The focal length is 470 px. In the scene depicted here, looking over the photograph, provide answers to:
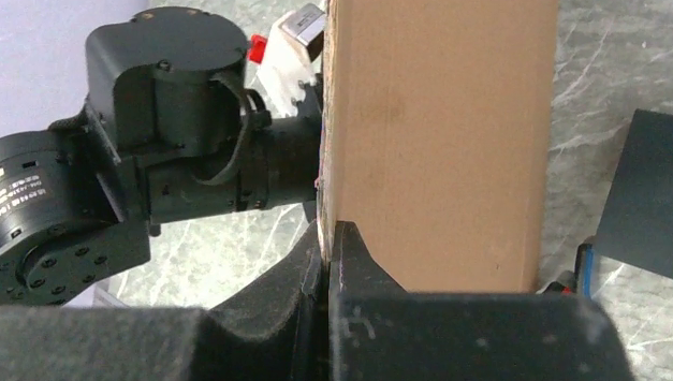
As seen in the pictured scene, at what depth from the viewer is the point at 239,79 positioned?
0.223m

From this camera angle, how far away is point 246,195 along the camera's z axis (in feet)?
0.918

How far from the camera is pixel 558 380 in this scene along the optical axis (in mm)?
31

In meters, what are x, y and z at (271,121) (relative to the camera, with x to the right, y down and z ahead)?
(-0.039, -0.042, 0.283)

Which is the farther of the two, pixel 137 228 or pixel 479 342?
pixel 137 228

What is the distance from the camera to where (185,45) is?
0.213m

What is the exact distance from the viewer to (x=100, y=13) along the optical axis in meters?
0.670

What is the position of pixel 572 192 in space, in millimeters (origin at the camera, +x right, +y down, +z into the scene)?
(176, 1, 339)

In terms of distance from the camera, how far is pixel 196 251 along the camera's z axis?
0.616 meters

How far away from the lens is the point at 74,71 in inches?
26.10

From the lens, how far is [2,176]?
0.227 m

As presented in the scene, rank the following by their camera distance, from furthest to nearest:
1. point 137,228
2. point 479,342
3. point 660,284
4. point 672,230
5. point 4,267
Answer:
point 660,284 > point 672,230 > point 137,228 > point 4,267 > point 479,342

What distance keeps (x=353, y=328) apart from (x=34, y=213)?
0.231 meters

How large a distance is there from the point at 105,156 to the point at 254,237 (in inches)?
12.47

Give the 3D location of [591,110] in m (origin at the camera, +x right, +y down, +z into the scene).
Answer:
(0.187, -0.059, 0.330)

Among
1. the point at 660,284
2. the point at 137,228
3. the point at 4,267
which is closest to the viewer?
the point at 4,267

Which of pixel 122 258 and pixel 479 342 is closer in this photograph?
pixel 479 342

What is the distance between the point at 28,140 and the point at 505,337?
268mm

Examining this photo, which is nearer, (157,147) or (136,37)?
(136,37)

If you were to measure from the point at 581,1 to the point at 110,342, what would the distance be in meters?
0.391

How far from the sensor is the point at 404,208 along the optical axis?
0.193 metres

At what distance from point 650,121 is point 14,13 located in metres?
0.707

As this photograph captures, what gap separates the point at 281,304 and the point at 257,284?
0.039 ft
